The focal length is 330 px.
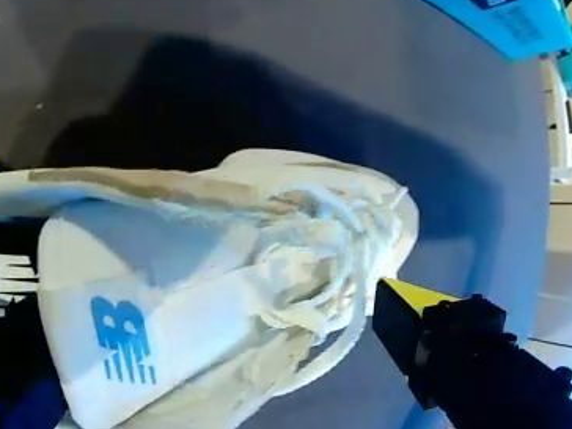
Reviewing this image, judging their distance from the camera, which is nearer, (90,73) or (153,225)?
(153,225)

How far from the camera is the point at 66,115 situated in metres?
0.135

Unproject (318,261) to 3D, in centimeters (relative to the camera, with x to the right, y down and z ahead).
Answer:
(1.2, 1.7, 11.7)

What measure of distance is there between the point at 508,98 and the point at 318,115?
42.9cm

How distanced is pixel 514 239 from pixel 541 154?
27.0 centimetres

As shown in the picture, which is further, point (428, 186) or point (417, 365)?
point (428, 186)

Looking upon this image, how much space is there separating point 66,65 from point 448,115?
34.7 cm

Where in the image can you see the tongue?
(126, 327)

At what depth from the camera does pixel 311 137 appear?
21.8 cm

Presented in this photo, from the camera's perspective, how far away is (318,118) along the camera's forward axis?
0.219 meters

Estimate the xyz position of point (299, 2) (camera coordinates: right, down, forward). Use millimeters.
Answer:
(12, -150, 202)

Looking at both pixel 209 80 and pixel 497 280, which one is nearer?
pixel 209 80

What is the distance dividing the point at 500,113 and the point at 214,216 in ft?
1.625

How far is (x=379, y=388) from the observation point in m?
0.299

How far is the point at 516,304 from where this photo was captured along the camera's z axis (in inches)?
21.54

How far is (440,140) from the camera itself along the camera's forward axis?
1.015ft

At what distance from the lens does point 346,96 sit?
23.2 centimetres

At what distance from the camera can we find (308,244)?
0.112 metres
